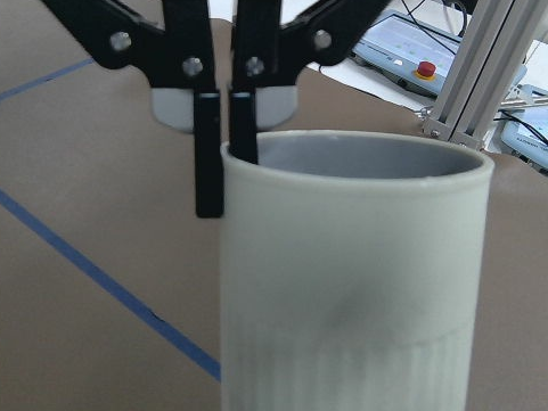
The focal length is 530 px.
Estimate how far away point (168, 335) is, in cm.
37.0
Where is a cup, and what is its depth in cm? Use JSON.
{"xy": [354, 229], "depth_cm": 13.4}
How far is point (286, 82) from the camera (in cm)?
15.6
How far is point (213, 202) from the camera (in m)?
0.161
